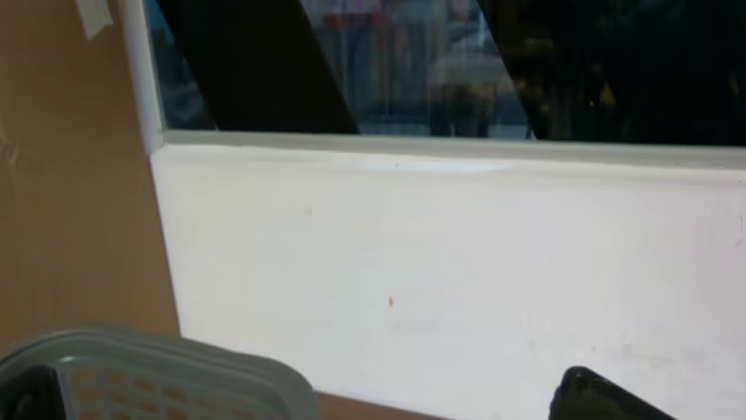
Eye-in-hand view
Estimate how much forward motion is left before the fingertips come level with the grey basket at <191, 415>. 28.3 cm
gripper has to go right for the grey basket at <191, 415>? no
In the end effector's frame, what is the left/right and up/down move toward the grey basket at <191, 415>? left 9.6 cm, down 31.2 cm
